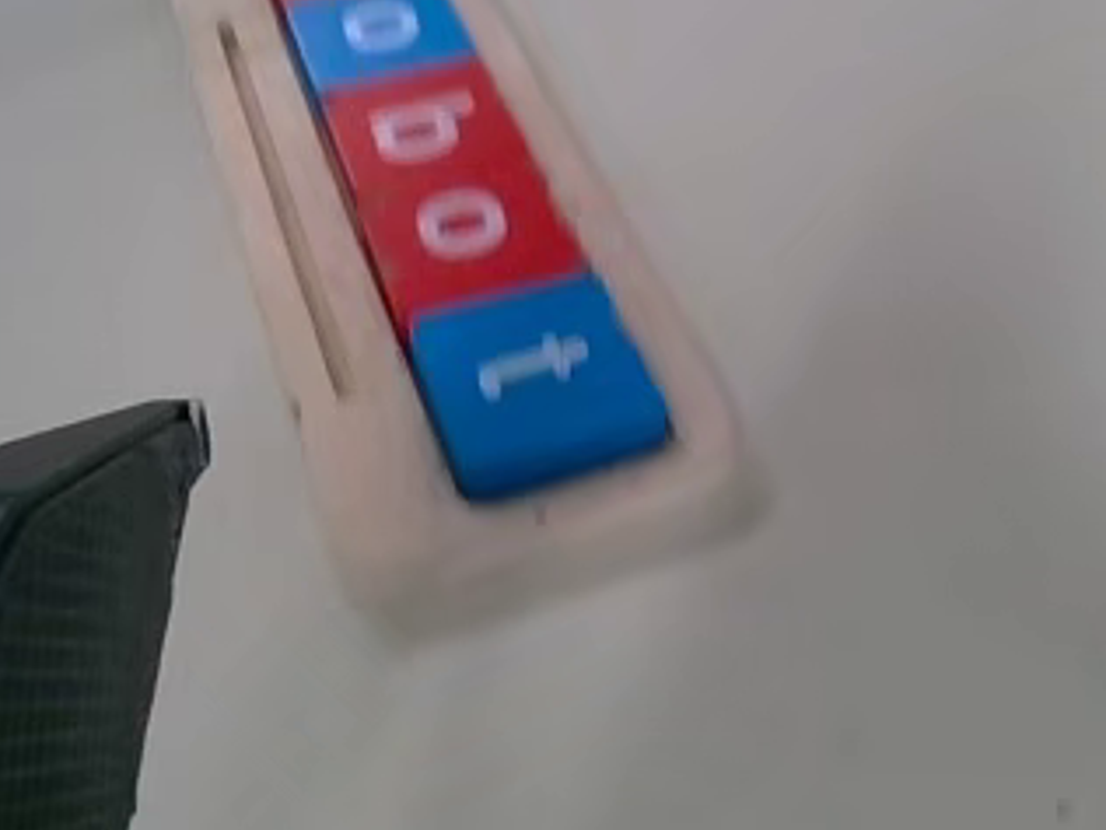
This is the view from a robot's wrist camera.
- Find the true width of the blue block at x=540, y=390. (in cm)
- 3.3 centimeters
